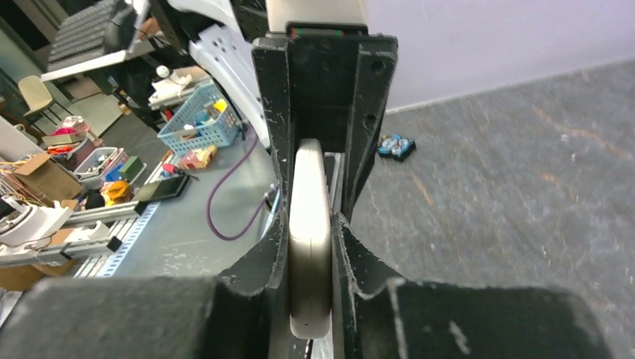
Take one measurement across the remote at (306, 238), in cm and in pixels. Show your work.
Physical size ≈ 1.5 cm
Endpoints: (289, 238), (331, 238)
Apparent size = 331 − 289 = 42 px
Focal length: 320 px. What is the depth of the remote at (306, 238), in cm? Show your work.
Depth = focal length × physical size ÷ apparent size = 320 × 1.5 ÷ 42 = 11.4 cm
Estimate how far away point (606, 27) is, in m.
0.623
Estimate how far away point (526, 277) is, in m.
0.383
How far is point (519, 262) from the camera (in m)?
0.399
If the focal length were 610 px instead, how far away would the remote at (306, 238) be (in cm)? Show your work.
Depth = focal length × physical size ÷ apparent size = 610 × 1.5 ÷ 42 = 21.8 cm
